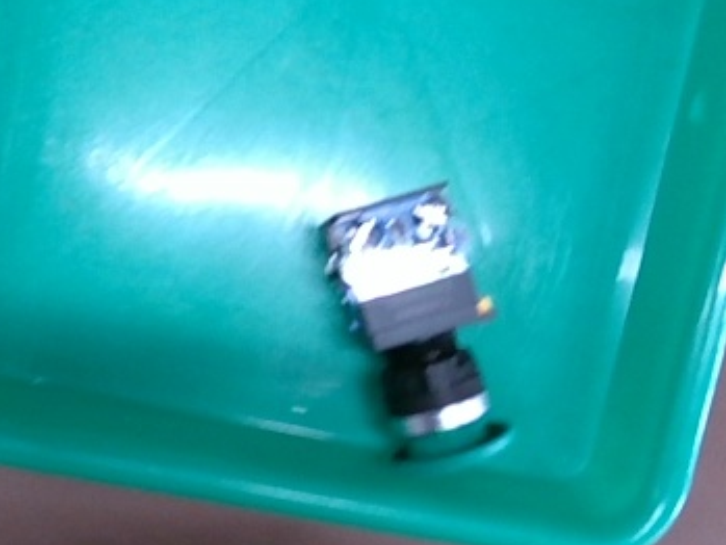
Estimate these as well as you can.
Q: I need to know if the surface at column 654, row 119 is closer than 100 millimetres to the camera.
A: No.
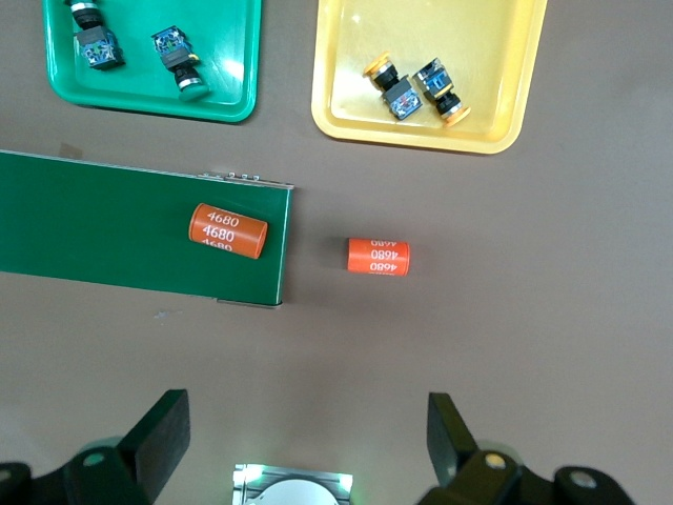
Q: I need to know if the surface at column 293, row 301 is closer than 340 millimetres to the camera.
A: No.
